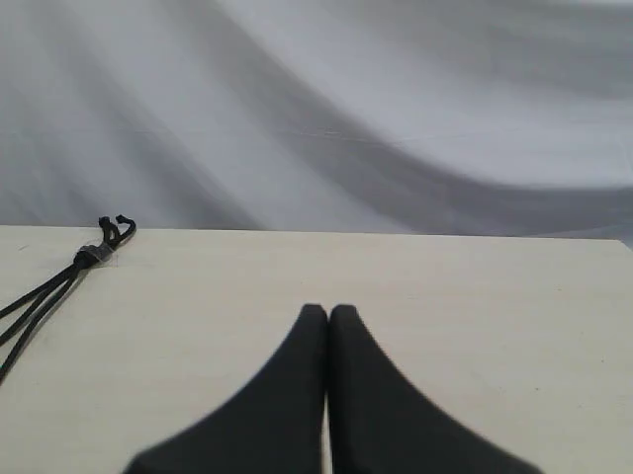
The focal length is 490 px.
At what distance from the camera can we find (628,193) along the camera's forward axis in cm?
81.6

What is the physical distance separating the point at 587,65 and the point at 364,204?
1.323ft

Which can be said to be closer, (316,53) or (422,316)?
(422,316)

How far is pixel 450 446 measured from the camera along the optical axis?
61 millimetres

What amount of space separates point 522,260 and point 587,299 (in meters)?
0.101

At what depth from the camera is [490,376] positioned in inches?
16.97

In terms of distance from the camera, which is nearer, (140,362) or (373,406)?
(373,406)

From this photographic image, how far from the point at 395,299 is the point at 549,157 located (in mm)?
431

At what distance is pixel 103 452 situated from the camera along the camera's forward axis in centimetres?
35.3

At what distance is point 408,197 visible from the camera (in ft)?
2.793

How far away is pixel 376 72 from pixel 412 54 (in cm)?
6.0

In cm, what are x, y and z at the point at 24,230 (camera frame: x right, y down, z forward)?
(-42.2, 2.0, 71.3)

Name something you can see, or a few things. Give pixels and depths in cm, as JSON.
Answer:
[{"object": "knot", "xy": [87, 257], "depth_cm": 60.2}]

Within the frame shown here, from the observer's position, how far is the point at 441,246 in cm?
67.2

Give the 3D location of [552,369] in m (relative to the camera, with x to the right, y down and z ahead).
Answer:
(0.212, 0.137, 0.440)

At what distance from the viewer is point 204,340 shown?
475mm

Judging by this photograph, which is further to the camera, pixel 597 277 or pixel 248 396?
pixel 597 277

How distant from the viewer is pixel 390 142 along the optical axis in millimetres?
808
